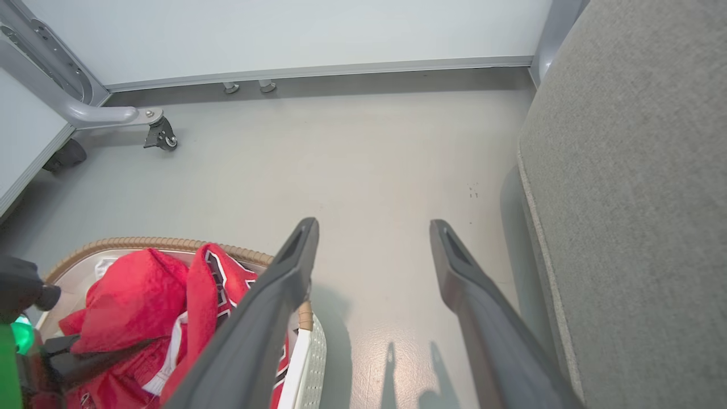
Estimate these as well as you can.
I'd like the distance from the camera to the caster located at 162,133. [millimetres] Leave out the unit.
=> 546
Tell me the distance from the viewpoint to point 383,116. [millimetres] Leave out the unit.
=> 550
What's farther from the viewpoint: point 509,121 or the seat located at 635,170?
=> point 509,121
